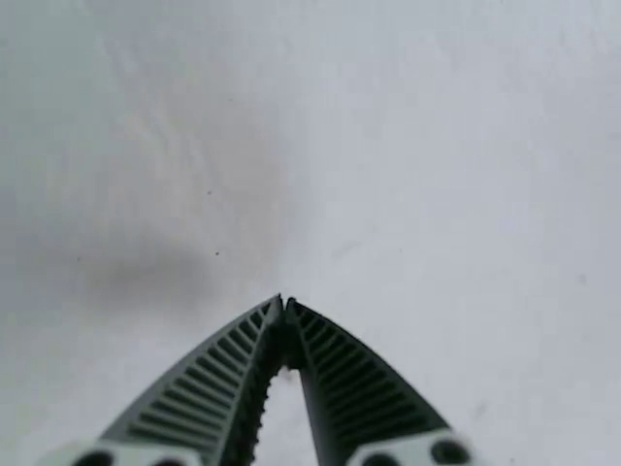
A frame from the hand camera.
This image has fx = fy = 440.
Q1. At what distance from the camera does pixel (497, 24) appear? [cm]
A1. 18.1 centimeters

Q2. What's the depth of pixel (109, 85) in this frame? [cm]
A2. 12.3 centimeters

Q3. How far back from the lens is pixel (129, 166)? [cm]
A3. 12.4 centimeters

Q4. I need to know if pixel (270, 22) is closer than 9 centimeters to the camera. (Y/N)
A4. N

Q5. How far is pixel (497, 24) located from pixel (270, 22)? [cm]
A5. 10.0 centimeters

Q6. Am I right that pixel (32, 116) is closer to the camera than pixel (226, 40), or not? (Y/N)
A6. Y

Q7. Roughly how far is pixel (129, 166) from pixel (492, 328) in the actual scene? [cm]
A7. 14.4 centimeters

Q8. Is distance camera to pixel (492, 328) smaller than 10 centimeters? (Y/N)
A8. N

